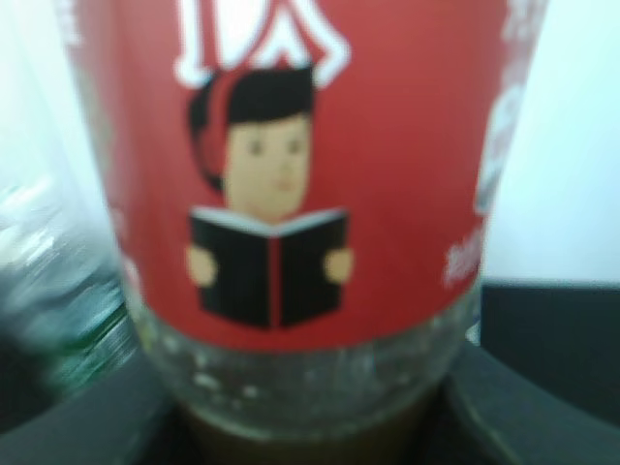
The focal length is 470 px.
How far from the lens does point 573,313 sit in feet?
1.444

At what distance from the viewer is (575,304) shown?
0.450 metres

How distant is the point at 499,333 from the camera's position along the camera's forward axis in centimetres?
43.2

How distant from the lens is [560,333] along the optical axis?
0.421 metres

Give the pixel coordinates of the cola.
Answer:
(292, 174)

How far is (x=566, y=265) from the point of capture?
51.0cm

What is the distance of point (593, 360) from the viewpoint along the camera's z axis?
1.275 ft

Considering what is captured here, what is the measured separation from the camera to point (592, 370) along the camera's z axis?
38.1 cm

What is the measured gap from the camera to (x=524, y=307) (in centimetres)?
45.7
